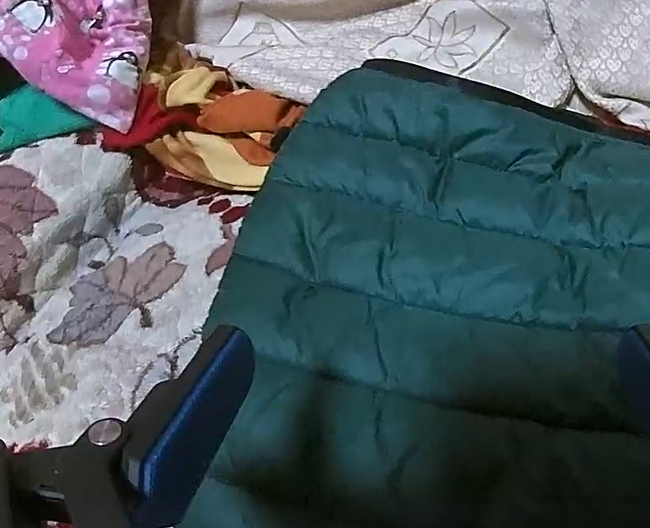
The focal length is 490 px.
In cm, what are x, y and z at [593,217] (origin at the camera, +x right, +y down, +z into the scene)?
(11.0, -1.7, 17.9)

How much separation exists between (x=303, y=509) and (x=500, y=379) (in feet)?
0.244

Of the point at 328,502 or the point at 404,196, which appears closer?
the point at 328,502

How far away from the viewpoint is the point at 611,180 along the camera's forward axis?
7.58 inches

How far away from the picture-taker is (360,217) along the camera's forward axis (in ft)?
0.664

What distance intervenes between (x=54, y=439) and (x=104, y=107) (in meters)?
0.300

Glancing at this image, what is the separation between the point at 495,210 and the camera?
0.194m

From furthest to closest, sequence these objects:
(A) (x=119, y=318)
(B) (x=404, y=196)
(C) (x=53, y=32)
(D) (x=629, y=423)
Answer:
(C) (x=53, y=32) > (A) (x=119, y=318) > (B) (x=404, y=196) > (D) (x=629, y=423)

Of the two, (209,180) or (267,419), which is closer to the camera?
(267,419)

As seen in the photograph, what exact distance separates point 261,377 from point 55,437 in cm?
20.2

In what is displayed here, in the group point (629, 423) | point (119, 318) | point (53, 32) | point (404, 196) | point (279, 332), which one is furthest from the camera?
point (53, 32)

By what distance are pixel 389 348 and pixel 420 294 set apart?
2.6 cm

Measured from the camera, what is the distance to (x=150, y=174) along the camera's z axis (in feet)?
1.600

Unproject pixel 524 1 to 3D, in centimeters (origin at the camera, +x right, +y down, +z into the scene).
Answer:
(18.0, -24.5, 38.0)

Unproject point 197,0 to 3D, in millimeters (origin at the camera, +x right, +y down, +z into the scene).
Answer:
(-176, -317, 534)

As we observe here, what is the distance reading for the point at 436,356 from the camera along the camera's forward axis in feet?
0.511

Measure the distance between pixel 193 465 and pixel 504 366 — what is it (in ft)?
0.333

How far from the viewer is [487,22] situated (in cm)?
40.4

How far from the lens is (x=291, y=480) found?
0.143 metres

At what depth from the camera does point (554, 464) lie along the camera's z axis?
0.404 feet

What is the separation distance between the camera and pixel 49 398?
293 millimetres

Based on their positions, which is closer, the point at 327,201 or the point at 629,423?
the point at 629,423

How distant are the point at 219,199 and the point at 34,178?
192 mm
